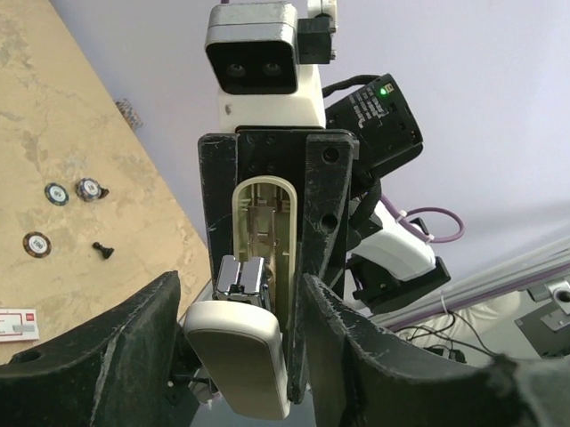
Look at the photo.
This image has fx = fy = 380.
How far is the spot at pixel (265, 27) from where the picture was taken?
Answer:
About 16.8 cm.
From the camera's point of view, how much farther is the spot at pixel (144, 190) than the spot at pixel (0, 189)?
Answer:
About 29.1 cm.
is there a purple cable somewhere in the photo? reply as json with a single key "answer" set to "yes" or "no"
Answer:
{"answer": "yes"}
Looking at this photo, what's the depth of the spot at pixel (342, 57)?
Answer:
About 77.7 cm.
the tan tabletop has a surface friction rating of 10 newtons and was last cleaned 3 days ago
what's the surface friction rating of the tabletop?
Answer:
the tabletop's surface friction rating is 10 newtons.
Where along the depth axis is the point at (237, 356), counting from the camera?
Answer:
About 12.0 cm.
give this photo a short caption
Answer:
robot arm beside a tan tabletop
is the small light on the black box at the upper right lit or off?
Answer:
lit
